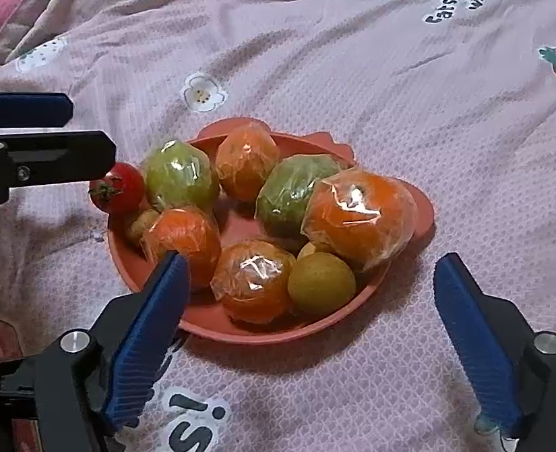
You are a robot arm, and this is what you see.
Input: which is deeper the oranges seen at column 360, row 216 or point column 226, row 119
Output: point column 226, row 119
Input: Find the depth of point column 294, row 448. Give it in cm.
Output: 14.9 centimetres
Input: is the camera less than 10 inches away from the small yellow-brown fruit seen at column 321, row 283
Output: yes
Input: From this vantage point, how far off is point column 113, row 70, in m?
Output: 0.314 metres
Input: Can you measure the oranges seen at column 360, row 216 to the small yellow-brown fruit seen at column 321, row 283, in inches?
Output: 1.2 inches
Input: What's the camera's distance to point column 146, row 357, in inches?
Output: 3.3 inches
